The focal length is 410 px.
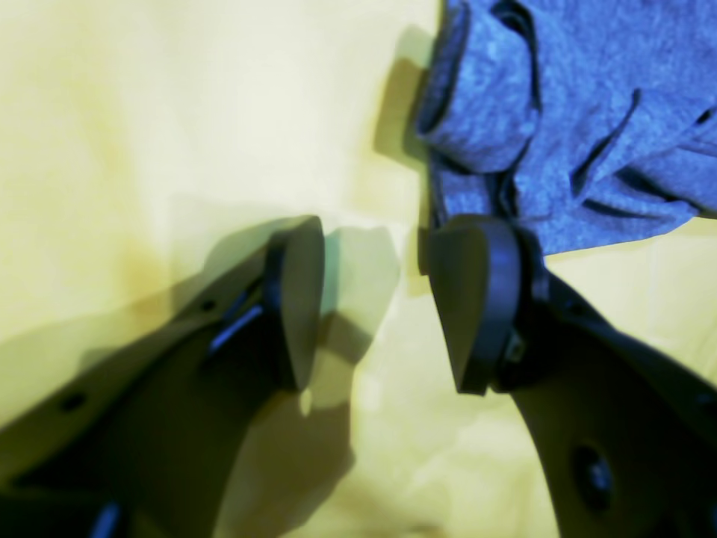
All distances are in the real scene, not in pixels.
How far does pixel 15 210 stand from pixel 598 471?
0.12 metres

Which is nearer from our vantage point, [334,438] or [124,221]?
[124,221]

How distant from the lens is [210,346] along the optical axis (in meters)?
0.07

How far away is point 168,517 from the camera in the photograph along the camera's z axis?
0.211ft

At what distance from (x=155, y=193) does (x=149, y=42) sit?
0.109 feet

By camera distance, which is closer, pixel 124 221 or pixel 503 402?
pixel 124 221

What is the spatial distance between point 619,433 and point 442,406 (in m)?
0.11

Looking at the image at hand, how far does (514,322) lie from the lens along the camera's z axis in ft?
0.26

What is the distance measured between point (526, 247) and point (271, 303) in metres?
0.05

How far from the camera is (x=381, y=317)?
0.463ft

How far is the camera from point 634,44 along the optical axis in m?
0.18

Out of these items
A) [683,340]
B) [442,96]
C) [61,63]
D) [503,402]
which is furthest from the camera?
[683,340]

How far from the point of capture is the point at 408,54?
0.13 m

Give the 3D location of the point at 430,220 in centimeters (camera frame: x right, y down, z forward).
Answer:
(2.6, -1.8, 14.4)

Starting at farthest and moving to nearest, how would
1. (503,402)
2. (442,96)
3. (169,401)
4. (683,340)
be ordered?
(683,340), (503,402), (442,96), (169,401)

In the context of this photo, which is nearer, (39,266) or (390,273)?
(39,266)

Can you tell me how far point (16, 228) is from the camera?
91mm

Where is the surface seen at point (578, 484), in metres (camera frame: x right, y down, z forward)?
(0.040, 0.039, 0.069)

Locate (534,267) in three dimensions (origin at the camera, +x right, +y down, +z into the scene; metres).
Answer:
(0.036, 0.000, 0.079)

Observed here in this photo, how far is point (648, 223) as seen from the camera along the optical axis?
0.21 m

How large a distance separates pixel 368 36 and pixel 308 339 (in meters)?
0.09

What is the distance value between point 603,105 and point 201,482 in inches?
6.93

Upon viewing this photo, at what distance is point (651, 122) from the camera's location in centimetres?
16.4
